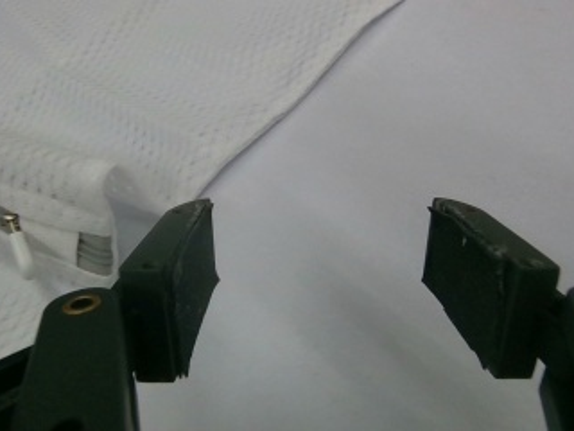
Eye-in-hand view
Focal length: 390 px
- Is the spot at (327, 311) less than 9.8 cm away from where the picture was taken? (Y/N)
= N.
- The spot at (207, 27) or the spot at (539, 135): which one is nearer the camera?
= spot at (539, 135)
- Tell me the distance from the camera to the spot at (246, 412). Answer in cm.
= 13.1
- How far from the spot at (327, 311) is the spot at (282, 63) (cm)?
= 14.0
- in the picture how much farther away the spot at (282, 63) is than the spot at (449, 121)
Answer in cm.
= 3.4
